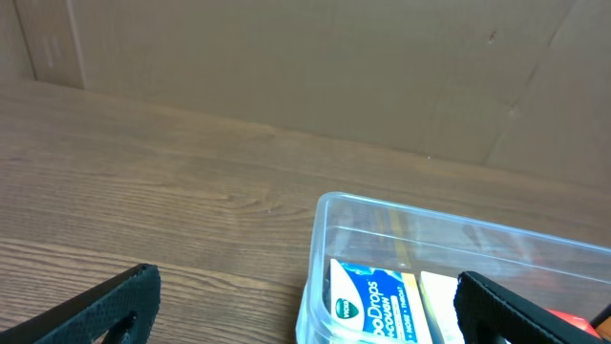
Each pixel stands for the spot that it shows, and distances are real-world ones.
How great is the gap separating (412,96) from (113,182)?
50.0 cm

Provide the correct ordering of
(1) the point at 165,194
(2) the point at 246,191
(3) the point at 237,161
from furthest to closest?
(3) the point at 237,161 → (2) the point at 246,191 → (1) the point at 165,194

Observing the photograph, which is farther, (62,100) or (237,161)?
(62,100)

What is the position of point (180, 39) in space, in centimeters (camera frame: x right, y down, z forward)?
(-21.8, -23.2, 53.7)

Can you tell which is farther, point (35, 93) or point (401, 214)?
point (35, 93)

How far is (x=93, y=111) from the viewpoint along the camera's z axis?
52.8 centimetres

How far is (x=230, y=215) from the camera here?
366 mm

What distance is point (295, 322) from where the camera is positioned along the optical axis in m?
0.265

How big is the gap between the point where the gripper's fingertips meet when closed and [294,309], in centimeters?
20.1

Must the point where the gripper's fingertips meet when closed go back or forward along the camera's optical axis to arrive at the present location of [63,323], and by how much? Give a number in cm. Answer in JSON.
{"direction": "back", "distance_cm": 3.5}

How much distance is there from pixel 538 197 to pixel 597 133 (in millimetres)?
189

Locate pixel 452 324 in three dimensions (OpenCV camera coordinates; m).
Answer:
(0.114, 0.118, 0.240)

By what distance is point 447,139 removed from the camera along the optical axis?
0.616 meters

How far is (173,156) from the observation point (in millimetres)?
453

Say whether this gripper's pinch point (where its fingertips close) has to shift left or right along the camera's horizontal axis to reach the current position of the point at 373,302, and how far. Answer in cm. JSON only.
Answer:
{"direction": "right", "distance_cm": 5.7}

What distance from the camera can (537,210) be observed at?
514mm

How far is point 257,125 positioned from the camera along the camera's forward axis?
0.599m

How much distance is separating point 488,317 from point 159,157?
451 mm

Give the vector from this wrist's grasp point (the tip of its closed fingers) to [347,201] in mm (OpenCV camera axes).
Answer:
(35, -10, 167)

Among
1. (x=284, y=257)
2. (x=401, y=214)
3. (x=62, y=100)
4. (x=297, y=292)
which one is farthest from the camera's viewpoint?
(x=62, y=100)

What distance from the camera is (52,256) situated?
0.274m

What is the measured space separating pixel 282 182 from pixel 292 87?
0.697ft

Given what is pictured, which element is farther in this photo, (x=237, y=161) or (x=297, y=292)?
(x=237, y=161)

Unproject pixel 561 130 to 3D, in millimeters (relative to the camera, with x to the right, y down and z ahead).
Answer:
(496, -82, 595)

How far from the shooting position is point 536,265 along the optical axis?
0.921 feet

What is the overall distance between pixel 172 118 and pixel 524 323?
0.583 meters

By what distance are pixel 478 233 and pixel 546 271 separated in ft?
0.262
